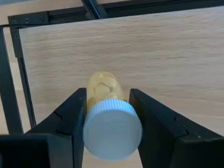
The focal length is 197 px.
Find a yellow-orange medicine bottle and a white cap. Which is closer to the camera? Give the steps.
Yellow-orange medicine bottle: at (105, 85), depth ~ 11.5 cm
White cap: at (112, 132), depth ~ 7.9 cm
Depths: 7.9 < 11.5
Answer: white cap
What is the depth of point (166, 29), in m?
0.12
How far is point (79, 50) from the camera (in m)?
0.14
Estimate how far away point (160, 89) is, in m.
0.13
